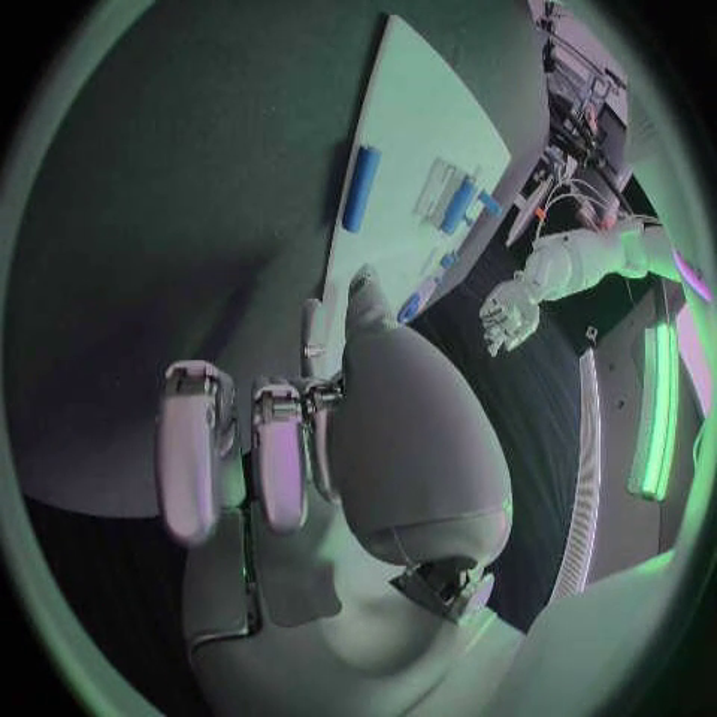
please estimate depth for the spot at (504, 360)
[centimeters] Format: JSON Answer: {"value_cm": 130.6}
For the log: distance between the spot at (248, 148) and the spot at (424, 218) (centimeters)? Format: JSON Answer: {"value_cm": 21.0}
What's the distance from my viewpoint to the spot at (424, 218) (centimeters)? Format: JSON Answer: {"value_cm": 21.6}
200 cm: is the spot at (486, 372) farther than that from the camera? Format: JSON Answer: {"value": false}
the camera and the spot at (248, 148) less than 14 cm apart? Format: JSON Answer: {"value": true}
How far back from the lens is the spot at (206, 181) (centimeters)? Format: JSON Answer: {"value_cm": 6.7}
